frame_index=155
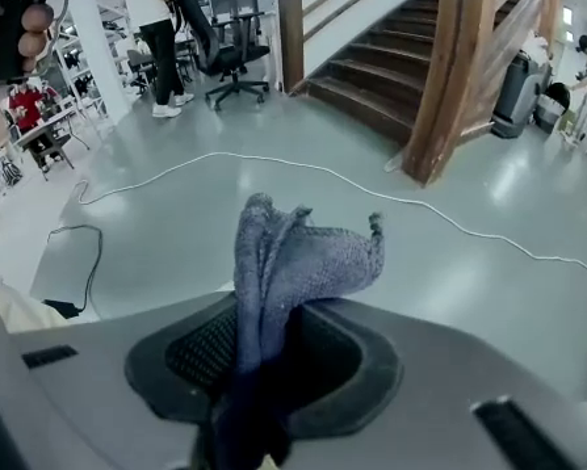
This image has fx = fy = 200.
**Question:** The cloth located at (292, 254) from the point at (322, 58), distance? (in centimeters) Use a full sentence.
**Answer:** distance from the cloth located at (292, 254) to the point at (322, 58) is roughly 203.3 cm

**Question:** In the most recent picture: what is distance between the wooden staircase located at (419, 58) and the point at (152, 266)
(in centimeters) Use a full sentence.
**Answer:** Measured in 3D, the distance from the wooden staircase located at (419, 58) to the point at (152, 266) is 184.8 cm.

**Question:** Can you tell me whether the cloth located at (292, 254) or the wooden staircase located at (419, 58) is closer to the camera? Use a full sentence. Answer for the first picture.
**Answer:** The nearer to the camera, of the cloth located at (292, 254) and the wooden staircase located at (419, 58), is the cloth.

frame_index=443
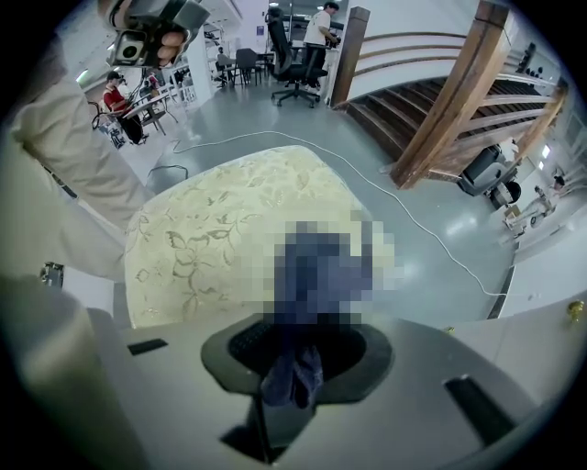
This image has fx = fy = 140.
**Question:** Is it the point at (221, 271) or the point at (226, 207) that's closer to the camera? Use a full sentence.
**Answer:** When the point at (221, 271) and the point at (226, 207) are compared by distance to the camera, the closer is the point at (221, 271).

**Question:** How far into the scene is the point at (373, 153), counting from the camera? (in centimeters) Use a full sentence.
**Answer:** The picture puts the point at (373, 153) at a depth of 98.2 cm.

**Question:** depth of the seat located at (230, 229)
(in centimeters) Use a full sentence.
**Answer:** The picture puts the seat located at (230, 229) at a depth of 13.9 cm.

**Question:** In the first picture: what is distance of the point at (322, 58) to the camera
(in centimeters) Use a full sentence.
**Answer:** The point at (322, 58) appears at a camera distance of 136.3 cm.

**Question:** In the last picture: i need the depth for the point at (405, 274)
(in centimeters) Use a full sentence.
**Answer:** The z-distance from the camera to the point at (405, 274) is 56.3 cm.

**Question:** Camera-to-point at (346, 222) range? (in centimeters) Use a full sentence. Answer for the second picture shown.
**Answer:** In camera coordinates, the point at (346, 222) has a depth of 15.5 cm.

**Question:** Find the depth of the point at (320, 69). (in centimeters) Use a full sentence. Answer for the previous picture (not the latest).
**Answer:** Relative to the camera, the point at (320, 69) sits at a depth of 139.5 cm.

